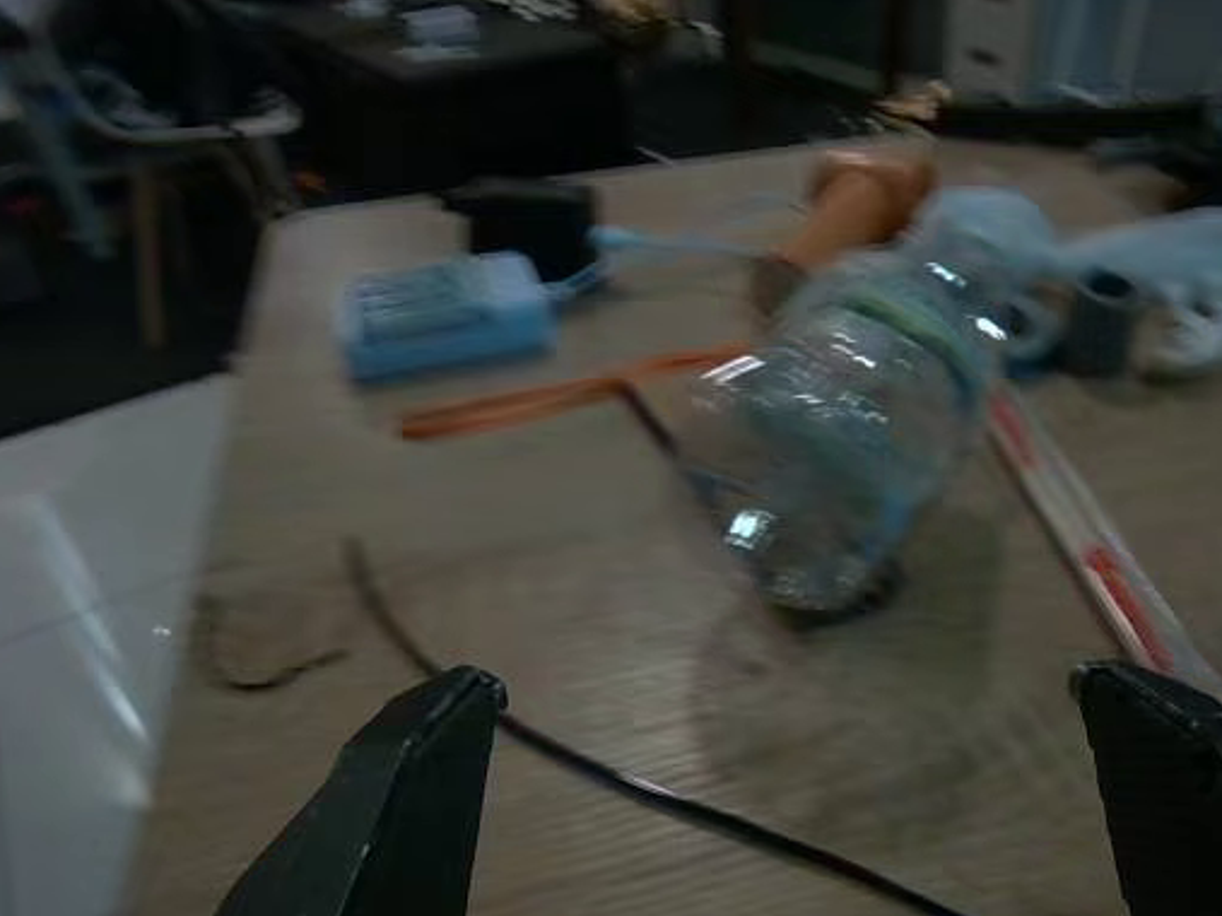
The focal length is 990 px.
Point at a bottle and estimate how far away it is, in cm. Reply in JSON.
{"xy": [820, 439], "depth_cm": 24.4}
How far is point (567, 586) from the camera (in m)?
0.277
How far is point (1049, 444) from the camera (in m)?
0.324
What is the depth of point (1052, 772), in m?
0.219
